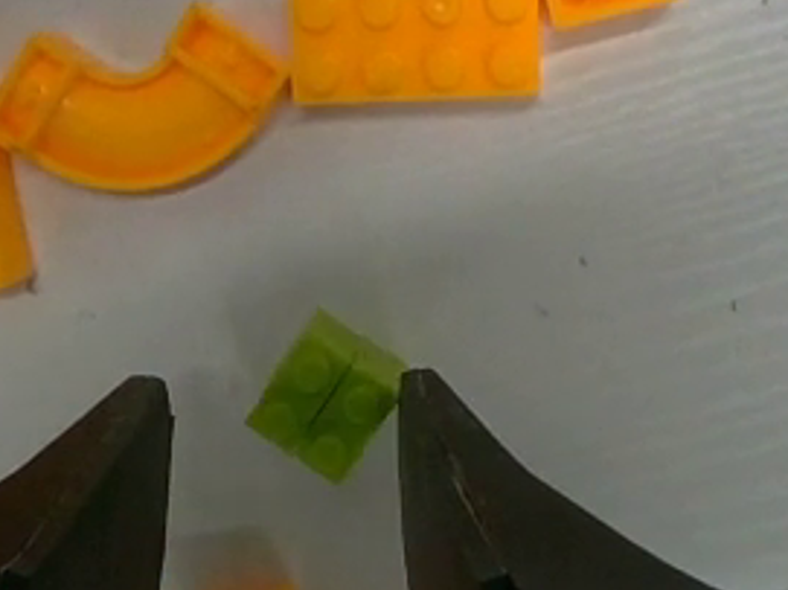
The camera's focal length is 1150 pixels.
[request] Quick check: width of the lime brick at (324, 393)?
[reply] 1.7 centimetres
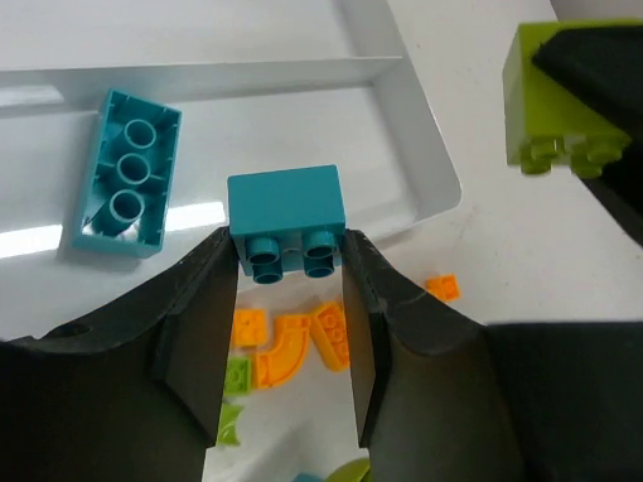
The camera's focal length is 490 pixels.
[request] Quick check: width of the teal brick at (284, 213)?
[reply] 3.0 centimetres
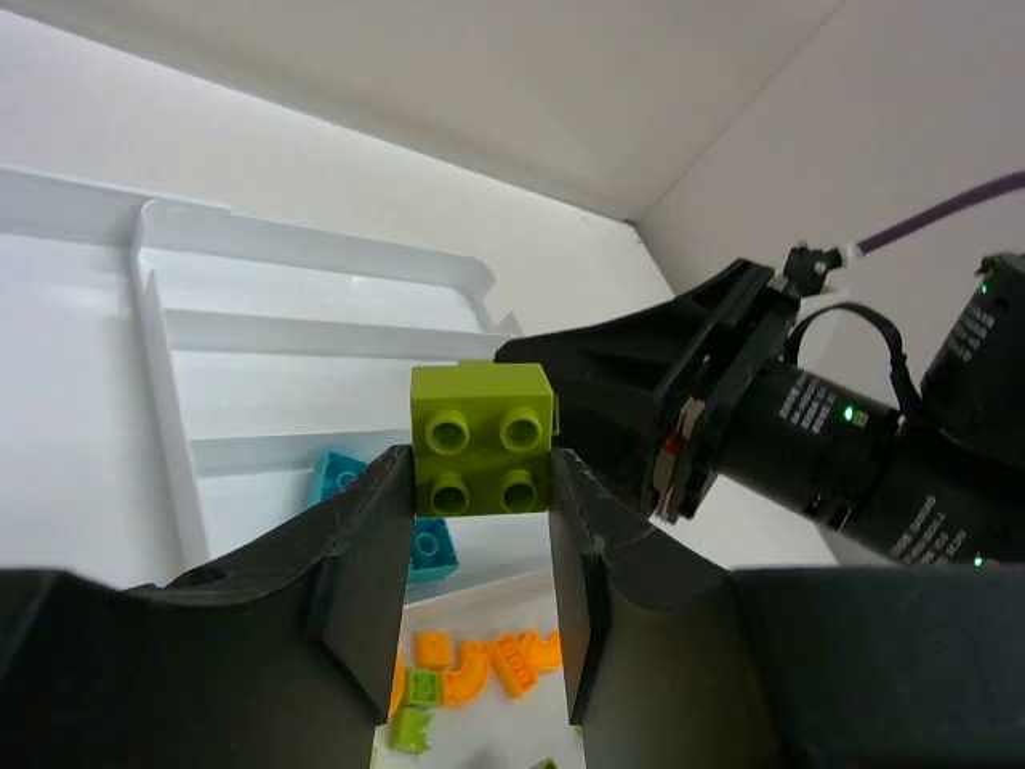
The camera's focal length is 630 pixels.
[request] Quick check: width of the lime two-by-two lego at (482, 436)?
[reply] 3.2 centimetres
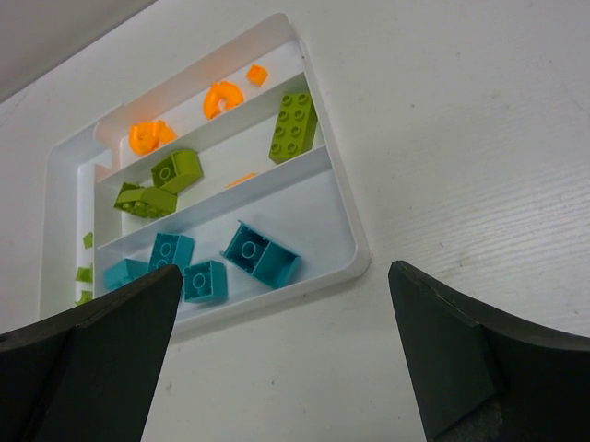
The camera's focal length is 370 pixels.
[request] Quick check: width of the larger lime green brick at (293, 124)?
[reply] 3.6 centimetres
